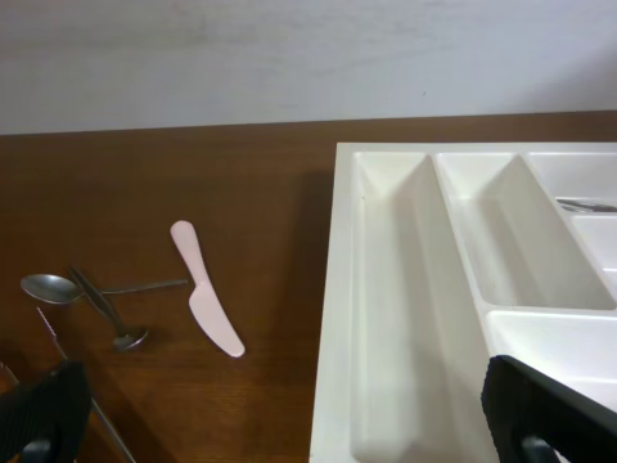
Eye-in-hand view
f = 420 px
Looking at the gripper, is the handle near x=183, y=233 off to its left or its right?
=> left
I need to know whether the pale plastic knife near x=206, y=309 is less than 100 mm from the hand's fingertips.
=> no
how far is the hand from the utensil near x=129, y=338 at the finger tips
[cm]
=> approx. 24.1 cm
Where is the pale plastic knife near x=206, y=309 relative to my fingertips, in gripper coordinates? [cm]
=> left 6.5 cm, down 12.3 cm, forward 19.2 cm
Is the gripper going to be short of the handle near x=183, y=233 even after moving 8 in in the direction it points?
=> yes
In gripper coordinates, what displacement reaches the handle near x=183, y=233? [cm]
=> left 10.3 cm, down 10.5 cm, forward 29.0 cm
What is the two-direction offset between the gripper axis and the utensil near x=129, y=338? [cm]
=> left 11.7 cm, down 13.0 cm
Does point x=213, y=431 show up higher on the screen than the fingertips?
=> no
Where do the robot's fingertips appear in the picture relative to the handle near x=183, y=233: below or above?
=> below
